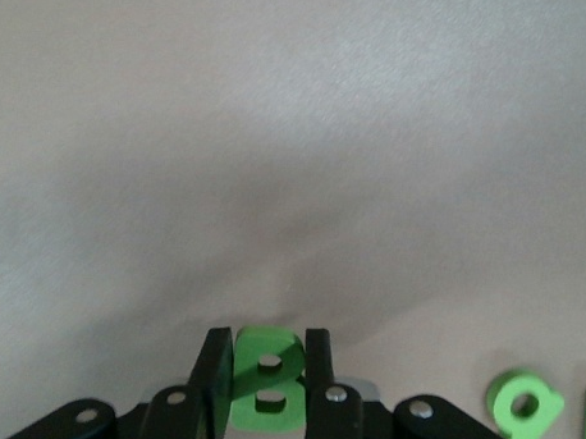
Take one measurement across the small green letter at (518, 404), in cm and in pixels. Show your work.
Real size ≈ 2.7 cm
Edge pixels: (492, 382), (547, 429)
Size in the image = √((547 − 492)² + (429 − 382)²) = 72 px
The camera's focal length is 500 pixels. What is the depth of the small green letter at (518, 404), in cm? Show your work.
Distance from the camera = focal length × real size / size in the image = 500 × 2.7 / 72 = 18.8 cm
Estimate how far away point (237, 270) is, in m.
0.19
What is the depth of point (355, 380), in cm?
19.1
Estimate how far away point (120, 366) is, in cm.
18.9
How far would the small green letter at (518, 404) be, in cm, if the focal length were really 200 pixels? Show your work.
Distance from the camera = focal length × real size / size in the image = 200 × 2.7 / 72 = 7.5 cm
